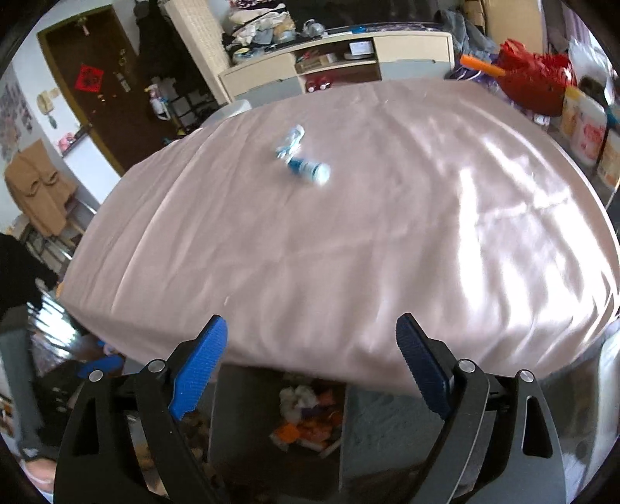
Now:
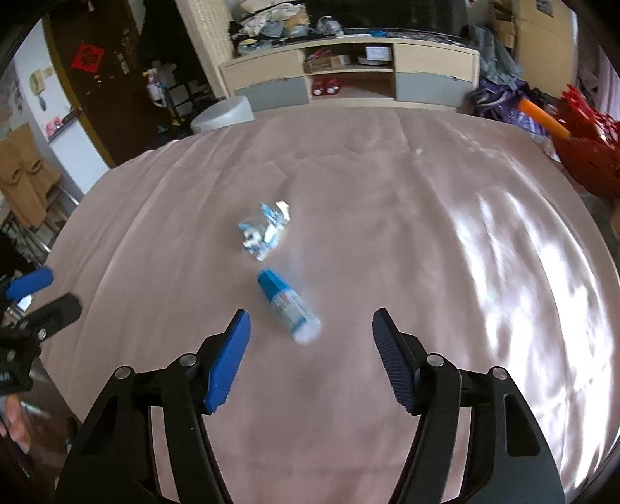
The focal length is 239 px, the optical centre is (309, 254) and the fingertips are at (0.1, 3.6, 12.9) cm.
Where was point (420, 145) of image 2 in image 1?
[387, 98]
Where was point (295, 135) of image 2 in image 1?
[298, 108]
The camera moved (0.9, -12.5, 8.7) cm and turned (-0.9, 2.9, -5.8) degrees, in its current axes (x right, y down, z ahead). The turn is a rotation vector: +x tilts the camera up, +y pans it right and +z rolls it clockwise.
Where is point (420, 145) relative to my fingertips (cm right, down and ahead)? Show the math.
In image 1: (387, 98)
Lens distortion: too large to triangulate
Depth by eye: about 24.4 cm
Right of the camera: about 13.3 cm
Down from the camera: about -13.1 cm
From the fingertips = (right, down, depth) - fingertips = (13.3, -13.1, 24.4) - (0.1, 3.6, 12.9) = (13.2, -16.7, 11.5) cm
Between the fingers? no
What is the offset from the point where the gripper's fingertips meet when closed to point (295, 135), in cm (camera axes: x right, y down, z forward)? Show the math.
In image 1: (298, 108)
Lens distortion: too large to triangulate
Depth by eye: about 30.5 cm
Right of the camera: about -2.0 cm
Down from the camera: about -16.7 cm
From the fingertips = (right, down, depth) - fingertips = (-2.0, -16.7, 30.5) - (0.1, 3.6, 12.9) = (-2.1, -20.3, 17.6) cm
Between the fingers? no
